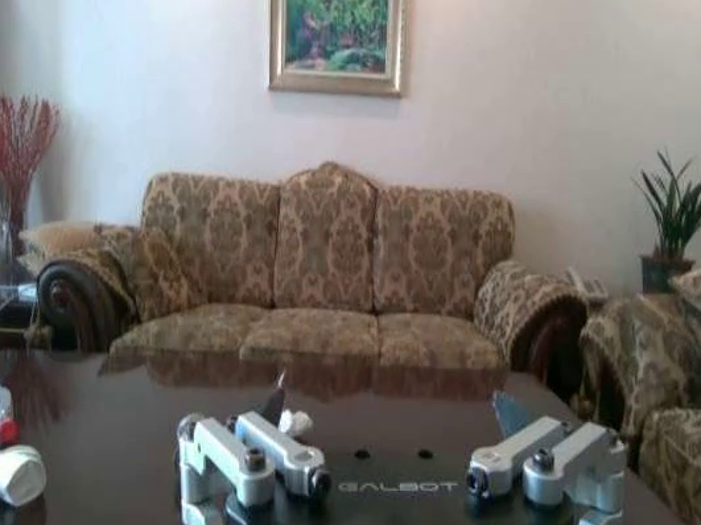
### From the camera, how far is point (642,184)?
2.605 metres

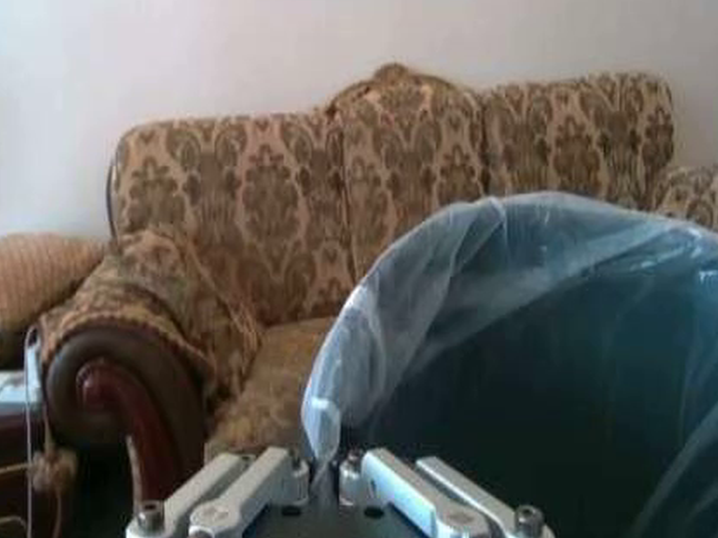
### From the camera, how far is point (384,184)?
1.971 metres

